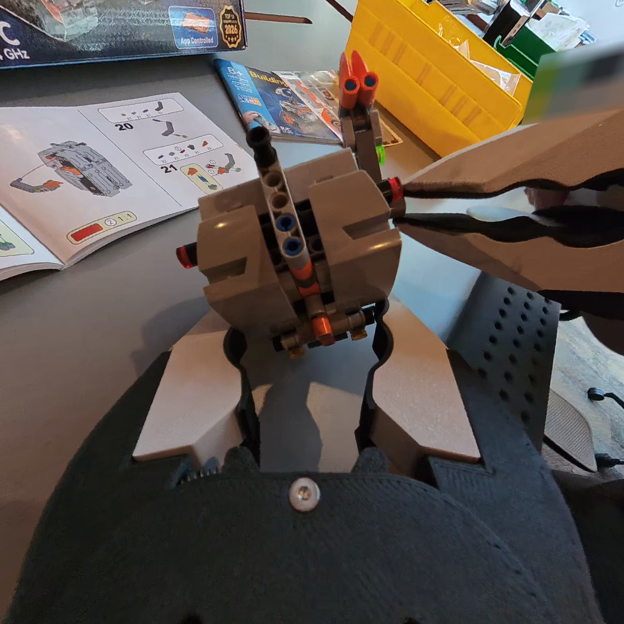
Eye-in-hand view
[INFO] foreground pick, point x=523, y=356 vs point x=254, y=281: point x=254, y=281
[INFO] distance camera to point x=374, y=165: 103 millimeters
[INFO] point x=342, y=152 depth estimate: 86 millimeters
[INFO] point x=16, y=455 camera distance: 116 millimeters
